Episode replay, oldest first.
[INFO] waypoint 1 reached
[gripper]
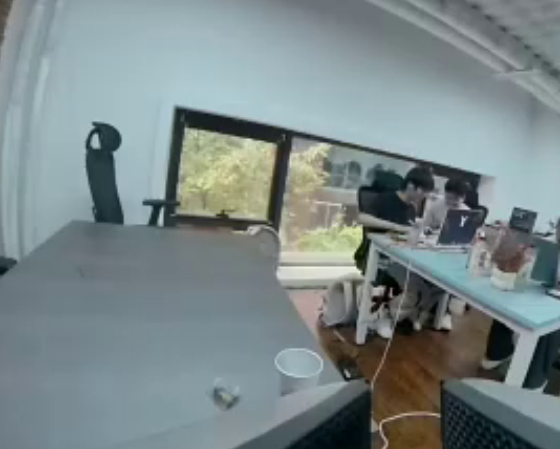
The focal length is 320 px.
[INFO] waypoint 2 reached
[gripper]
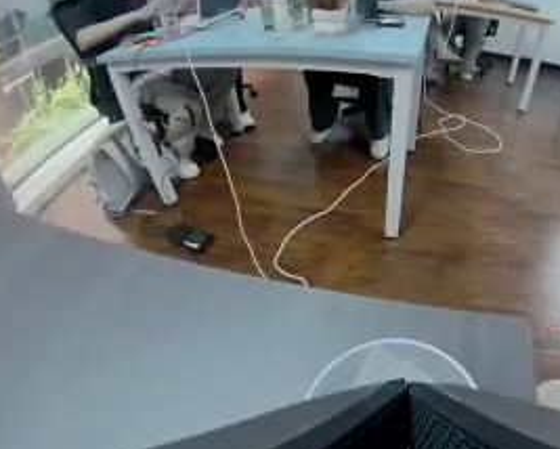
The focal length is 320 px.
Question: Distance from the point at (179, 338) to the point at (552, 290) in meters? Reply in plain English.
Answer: Straight-line distance, the point at (552, 290) to the point at (179, 338): 1.28 meters.

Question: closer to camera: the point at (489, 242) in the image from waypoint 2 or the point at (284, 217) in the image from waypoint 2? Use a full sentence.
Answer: For the point at (489, 242) in the image from waypoint 2 versus the point at (284, 217) in the image from waypoint 2, closer to the camera is the point at (489, 242) in the image from waypoint 2.

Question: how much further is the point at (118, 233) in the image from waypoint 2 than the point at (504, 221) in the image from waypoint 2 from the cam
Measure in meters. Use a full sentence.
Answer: The range offset of the point at (118, 233) in the image from waypoint 2 beyond the point at (504, 221) in the image from waypoint 2 is 0.38 meters.

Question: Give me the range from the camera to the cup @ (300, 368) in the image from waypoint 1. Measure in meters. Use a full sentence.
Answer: The distance from the camera to the cup @ (300, 368) in the image from waypoint 1 is 0.51 meters.

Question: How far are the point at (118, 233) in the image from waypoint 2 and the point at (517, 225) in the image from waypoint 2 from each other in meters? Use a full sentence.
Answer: From the point at (118, 233) in the image from waypoint 2 to the point at (517, 225) in the image from waypoint 2 it is 1.87 meters.

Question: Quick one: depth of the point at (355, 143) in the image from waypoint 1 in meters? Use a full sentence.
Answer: The camera depth at the point at (355, 143) in the image from waypoint 1 is 2.76 meters.

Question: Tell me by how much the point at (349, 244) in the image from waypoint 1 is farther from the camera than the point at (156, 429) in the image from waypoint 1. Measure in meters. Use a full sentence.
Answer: The difference in camera distance, the point at (349, 244) in the image from waypoint 1 minus the point at (156, 429) in the image from waypoint 1, is 2.71 meters.

